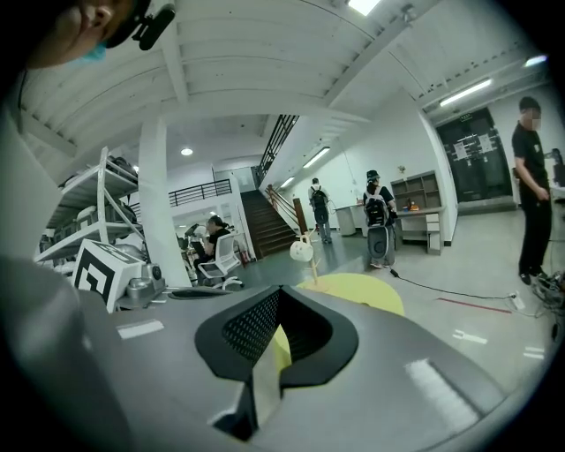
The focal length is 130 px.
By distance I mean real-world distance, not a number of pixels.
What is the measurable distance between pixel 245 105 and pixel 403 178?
2762mm

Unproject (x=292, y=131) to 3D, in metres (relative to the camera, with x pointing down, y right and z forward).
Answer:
(-2.054, 0.216, 2.662)

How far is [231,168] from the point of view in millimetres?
7250

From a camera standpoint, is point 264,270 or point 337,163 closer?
point 264,270

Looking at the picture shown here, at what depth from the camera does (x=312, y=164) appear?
4.319 metres

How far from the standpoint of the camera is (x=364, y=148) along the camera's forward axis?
8.023 ft

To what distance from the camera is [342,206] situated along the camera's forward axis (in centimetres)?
360.6

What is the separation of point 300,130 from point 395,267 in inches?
117.40

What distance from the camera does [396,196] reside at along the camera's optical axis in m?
2.058

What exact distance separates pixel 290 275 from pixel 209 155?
7.202 meters

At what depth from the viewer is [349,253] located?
84.58 inches

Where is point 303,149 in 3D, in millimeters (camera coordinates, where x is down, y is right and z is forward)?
(-1877, 520, 3177)

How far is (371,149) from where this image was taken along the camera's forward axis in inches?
90.55

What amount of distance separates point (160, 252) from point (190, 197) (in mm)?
6770

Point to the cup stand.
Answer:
(314, 269)

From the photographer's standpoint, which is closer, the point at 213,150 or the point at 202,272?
the point at 202,272

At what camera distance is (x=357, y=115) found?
1.902 m
